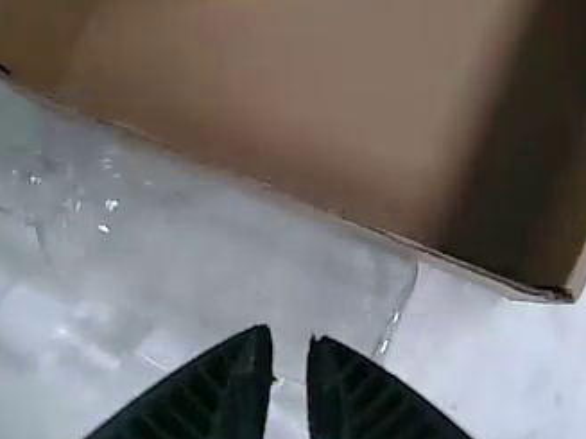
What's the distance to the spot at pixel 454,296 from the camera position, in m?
About 0.238 meters from the camera.
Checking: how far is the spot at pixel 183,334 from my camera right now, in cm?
Depth: 24.0 centimeters.
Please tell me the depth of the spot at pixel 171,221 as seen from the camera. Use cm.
That's 24.5 centimeters.
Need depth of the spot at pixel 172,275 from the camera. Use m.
It's roughly 0.243 meters from the lens.
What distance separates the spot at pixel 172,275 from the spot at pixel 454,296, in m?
0.084 meters
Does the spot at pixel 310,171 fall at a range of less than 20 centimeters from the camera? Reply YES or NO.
NO
